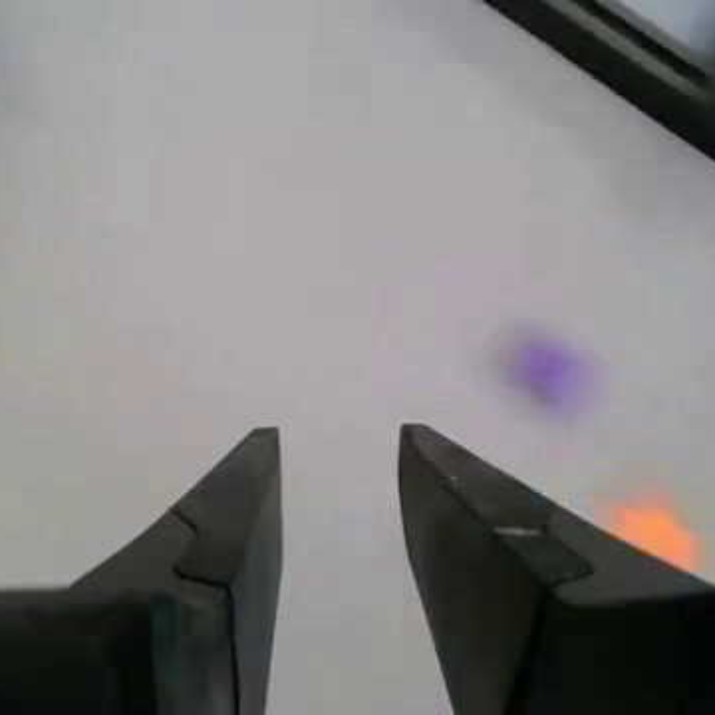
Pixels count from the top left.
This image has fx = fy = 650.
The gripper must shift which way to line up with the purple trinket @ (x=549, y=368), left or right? Right
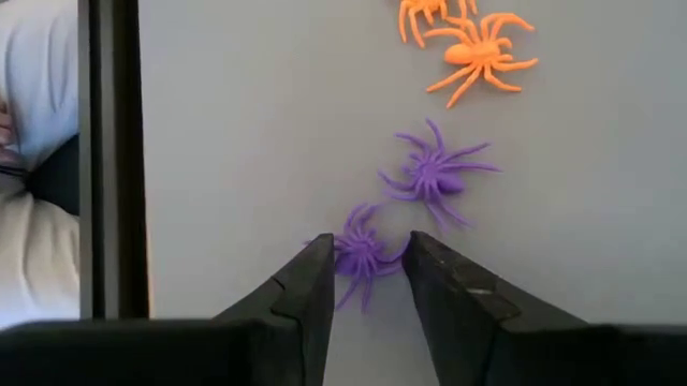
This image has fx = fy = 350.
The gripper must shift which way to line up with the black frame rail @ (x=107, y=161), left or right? Left
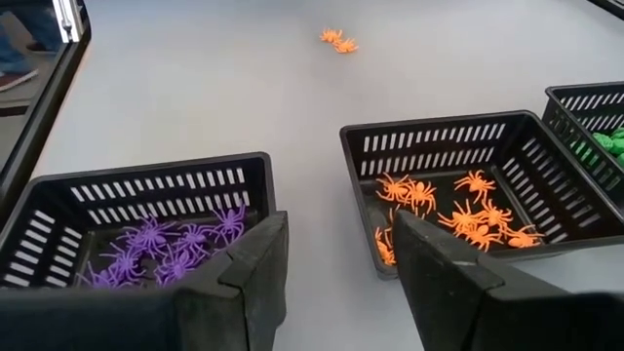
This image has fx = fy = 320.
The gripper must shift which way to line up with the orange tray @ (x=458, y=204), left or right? Right
